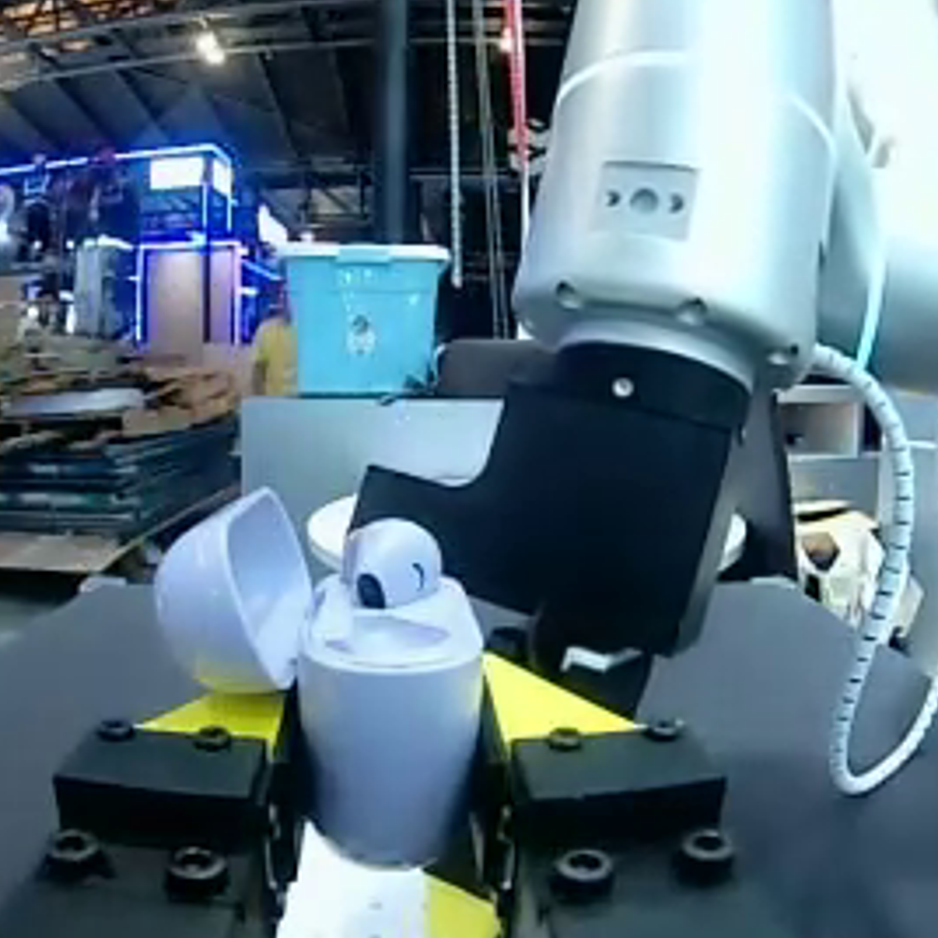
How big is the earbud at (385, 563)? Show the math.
Physical size ≈ 1.3 cm
Edges: (344, 563), (439, 563)
Size in pixels = 439 - 344 = 95 px
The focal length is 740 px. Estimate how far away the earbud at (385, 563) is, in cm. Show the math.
Distance from the camera = focal length · physical size / size in pixels = 740 · 1.3 / 95 = 10.1 cm
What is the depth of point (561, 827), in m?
0.070
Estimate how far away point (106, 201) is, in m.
5.885
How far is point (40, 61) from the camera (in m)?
5.555
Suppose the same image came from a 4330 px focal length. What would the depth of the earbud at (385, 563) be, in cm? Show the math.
Distance from the camera = focal length · physical size / size in pixels = 4330 · 1.3 / 95 = 59.3 cm
